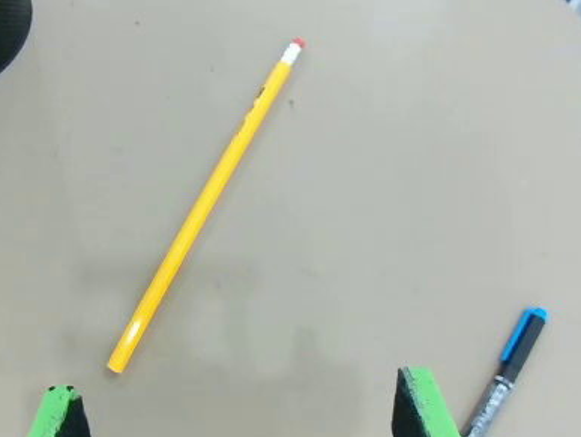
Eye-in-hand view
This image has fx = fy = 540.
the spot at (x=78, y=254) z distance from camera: 23.3cm
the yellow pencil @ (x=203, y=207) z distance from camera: 24.4cm
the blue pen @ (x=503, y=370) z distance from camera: 26.9cm
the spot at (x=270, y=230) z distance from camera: 25.7cm
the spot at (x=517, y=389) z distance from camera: 27.7cm
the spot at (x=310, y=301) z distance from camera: 25.6cm
